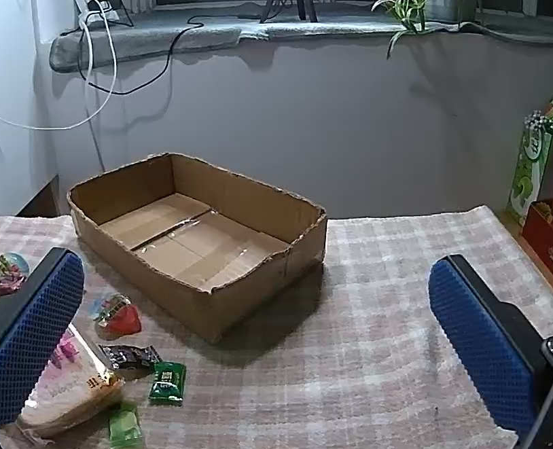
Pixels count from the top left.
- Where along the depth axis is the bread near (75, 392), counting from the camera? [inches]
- That's 10.1 in.
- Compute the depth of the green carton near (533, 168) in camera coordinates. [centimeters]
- Close to 82.3 cm.
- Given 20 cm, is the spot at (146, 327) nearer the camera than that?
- no
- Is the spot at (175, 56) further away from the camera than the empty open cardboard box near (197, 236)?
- yes
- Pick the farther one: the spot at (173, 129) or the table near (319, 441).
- That's the spot at (173, 129).
